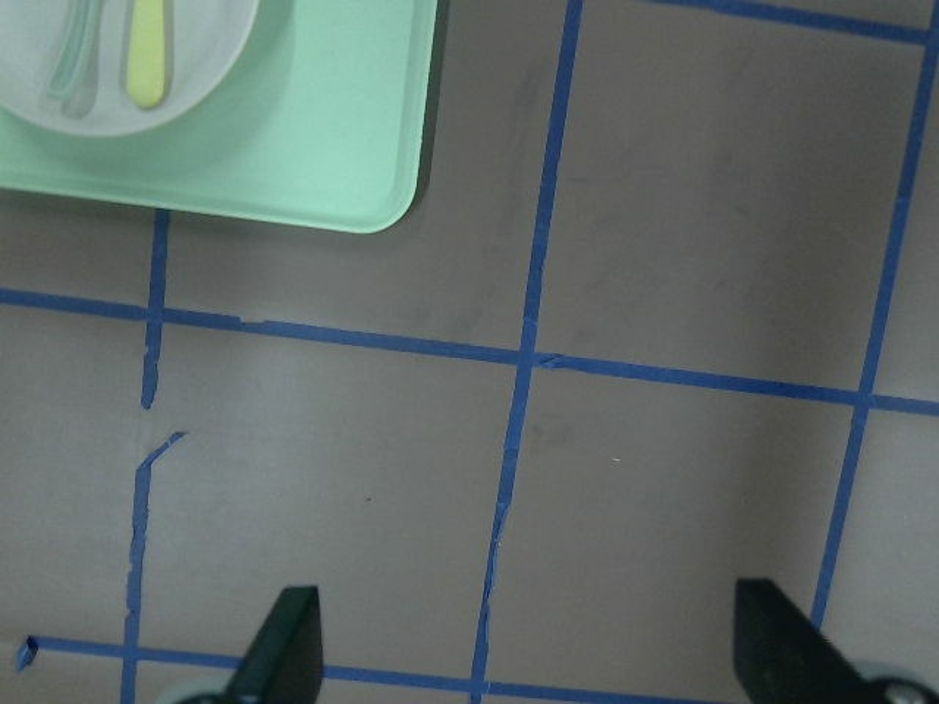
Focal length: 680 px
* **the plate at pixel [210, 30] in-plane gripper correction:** left 174 mm, up 228 mm
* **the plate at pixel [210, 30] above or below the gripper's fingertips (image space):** above
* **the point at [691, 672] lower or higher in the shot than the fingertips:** lower
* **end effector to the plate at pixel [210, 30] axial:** 278 mm
